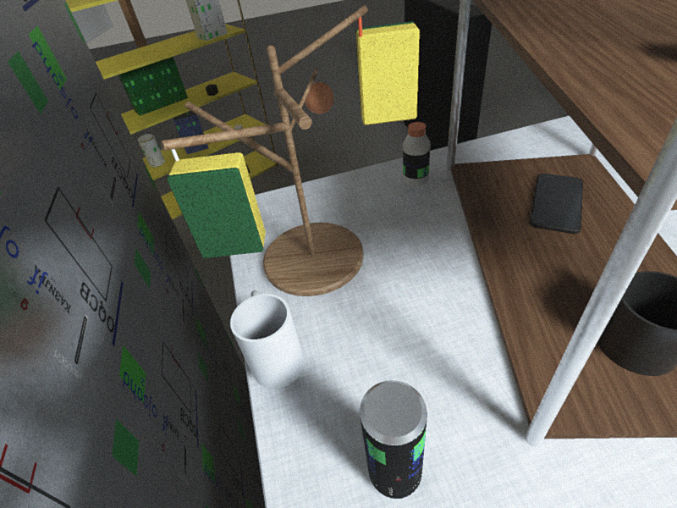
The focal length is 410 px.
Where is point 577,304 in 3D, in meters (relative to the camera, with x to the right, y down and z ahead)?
(0.304, 0.064, 0.526)

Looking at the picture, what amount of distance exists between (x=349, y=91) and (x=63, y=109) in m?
2.38

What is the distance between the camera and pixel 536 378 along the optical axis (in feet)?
1.51

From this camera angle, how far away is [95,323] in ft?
1.26

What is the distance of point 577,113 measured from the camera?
0.970ft

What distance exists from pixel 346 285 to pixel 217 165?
26.8cm

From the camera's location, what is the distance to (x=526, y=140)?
84.4 centimetres

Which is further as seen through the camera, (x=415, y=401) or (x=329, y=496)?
(x=329, y=496)

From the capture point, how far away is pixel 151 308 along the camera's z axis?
0.55 m

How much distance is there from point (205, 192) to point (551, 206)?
53.0cm

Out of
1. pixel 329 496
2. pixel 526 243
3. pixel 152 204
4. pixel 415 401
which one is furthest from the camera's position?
pixel 152 204

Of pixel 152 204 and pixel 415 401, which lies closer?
pixel 415 401

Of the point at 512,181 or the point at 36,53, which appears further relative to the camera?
the point at 512,181

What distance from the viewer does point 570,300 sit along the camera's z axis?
0.53 meters

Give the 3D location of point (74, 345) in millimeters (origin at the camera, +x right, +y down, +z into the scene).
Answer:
(-217, 76, 340)

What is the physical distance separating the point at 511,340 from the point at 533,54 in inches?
12.30

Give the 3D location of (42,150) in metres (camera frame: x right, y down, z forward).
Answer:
(-0.270, -0.095, 0.377)

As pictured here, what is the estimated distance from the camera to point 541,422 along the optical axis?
1.265 ft

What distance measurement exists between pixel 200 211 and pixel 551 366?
1.398 ft

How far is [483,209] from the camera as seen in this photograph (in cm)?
68.2

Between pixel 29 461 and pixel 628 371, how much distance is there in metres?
0.55

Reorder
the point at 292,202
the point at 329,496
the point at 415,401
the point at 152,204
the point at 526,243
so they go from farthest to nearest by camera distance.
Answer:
1. the point at 292,202
2. the point at 152,204
3. the point at 526,243
4. the point at 329,496
5. the point at 415,401

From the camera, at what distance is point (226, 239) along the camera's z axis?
468 mm
